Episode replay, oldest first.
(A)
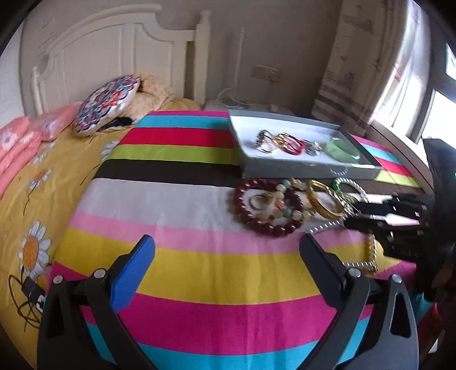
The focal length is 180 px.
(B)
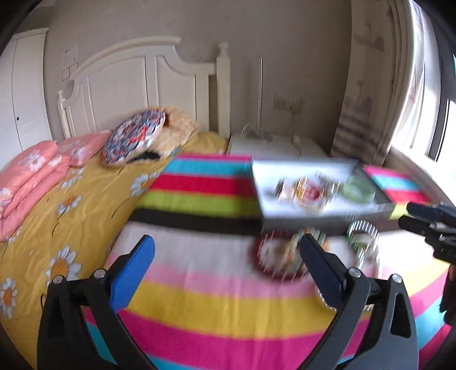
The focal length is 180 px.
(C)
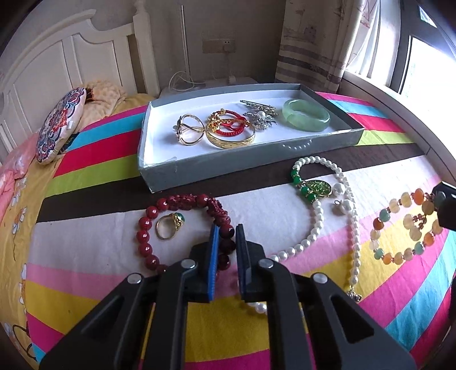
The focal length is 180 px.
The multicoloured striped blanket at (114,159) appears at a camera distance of 0.20 m.
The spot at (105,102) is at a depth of 0.60 m.
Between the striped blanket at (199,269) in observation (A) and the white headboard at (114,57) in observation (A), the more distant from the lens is the white headboard.
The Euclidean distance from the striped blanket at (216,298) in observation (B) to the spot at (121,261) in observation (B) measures 0.13 m.
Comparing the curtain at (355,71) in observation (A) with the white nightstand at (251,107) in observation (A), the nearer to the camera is the curtain.
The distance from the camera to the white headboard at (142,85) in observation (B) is 0.89 m.
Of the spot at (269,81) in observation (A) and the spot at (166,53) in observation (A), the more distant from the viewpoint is the spot at (269,81) in observation (A).
